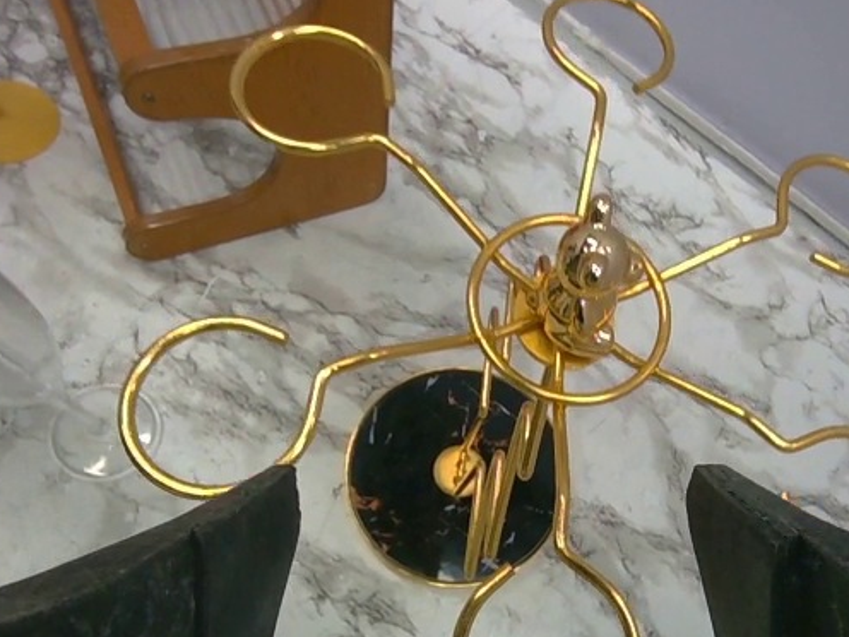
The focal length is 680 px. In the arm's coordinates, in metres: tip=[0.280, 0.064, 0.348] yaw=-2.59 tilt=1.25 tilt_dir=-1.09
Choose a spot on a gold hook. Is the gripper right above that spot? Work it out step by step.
Gold hook: pixel (820, 158)
Spot straight below the gripper: (409, 591)
Error right in the picture ~ 0.124 m
Error up in the picture ~ 0.128 m
Picture right, in the arm's axes = (cos(yaw), sin(yaw)) = (cos(-2.59), sin(-2.59)) = (-0.852, -0.524)
Picture up, in the arm's axes = (-sin(yaw), cos(yaw)) = (0.524, -0.852)
Move = error right * picture right + error up * picture up = 0.124 * (-0.852, -0.524) + 0.128 * (0.524, -0.852) = (-0.039, -0.174) m
Goal = tip + move = (0.280, 0.064) + (-0.039, -0.174) = (0.241, -0.110) m
Distance to move = sqrt((-0.039)**2 + (-0.174)**2) = 0.178 m
Lined up (within 0.02 m)? 0.178 >= 0.02, so no
